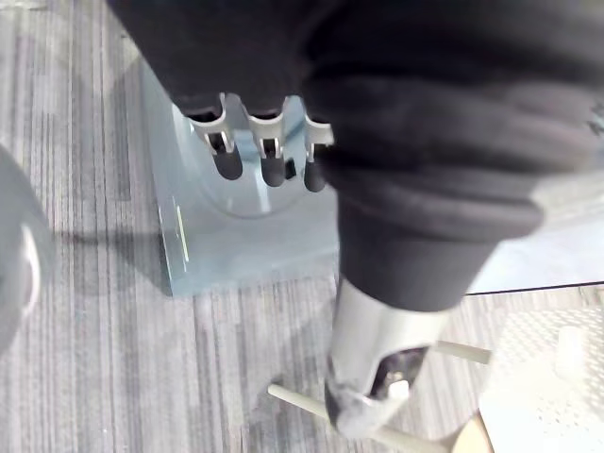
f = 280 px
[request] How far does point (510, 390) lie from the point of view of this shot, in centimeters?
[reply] 39.2 centimeters.
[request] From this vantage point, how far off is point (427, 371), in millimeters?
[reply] 999 millimeters.
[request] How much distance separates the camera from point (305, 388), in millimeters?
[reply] 686 millimeters.
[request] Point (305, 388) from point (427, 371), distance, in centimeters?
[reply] 53.9 centimeters.
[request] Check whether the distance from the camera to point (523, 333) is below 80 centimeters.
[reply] Yes.
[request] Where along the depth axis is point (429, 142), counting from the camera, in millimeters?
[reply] 44 millimeters.
